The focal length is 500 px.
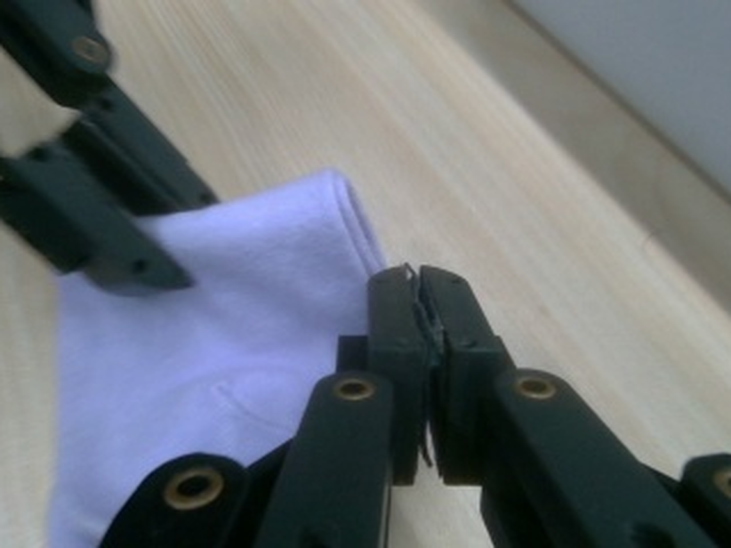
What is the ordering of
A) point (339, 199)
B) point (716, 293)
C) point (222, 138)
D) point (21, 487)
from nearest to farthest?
point (339, 199)
point (21, 487)
point (716, 293)
point (222, 138)

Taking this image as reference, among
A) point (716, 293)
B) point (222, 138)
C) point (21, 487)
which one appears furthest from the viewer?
point (222, 138)

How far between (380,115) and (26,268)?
12.3cm

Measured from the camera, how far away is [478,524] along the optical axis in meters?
0.117

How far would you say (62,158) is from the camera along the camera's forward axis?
0.304 feet

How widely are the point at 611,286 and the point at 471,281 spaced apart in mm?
41

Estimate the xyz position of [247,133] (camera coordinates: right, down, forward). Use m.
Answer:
(-0.041, -0.049, 0.172)

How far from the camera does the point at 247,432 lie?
0.336 feet

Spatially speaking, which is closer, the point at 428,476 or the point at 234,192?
the point at 428,476

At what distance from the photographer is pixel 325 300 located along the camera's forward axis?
9.8 cm

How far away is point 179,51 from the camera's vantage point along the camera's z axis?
19.0 centimetres

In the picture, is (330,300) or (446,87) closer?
(330,300)

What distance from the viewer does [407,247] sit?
151 millimetres

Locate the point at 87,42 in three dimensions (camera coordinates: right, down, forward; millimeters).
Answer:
(-59, -49, 104)

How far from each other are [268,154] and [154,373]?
0.084 metres

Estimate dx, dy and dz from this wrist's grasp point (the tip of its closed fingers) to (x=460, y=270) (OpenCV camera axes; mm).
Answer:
(19, -8, 35)

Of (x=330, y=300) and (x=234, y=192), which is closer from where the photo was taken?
(x=330, y=300)

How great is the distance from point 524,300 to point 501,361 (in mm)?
81

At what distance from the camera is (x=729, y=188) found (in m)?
0.153

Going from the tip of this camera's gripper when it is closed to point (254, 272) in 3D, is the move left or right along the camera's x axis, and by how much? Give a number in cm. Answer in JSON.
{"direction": "left", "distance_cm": 3.1}

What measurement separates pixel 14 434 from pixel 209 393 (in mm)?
64

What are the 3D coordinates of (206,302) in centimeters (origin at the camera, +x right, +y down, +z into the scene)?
(-3.3, 0.6, 10.5)

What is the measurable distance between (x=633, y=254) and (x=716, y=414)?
4.9 centimetres

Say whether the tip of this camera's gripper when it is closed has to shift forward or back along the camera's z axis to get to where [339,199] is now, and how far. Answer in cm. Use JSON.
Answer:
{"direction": "back", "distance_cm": 1.8}

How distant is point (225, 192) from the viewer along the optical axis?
161 millimetres

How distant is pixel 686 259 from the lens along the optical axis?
0.149 metres

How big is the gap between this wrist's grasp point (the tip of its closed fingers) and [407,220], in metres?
0.049
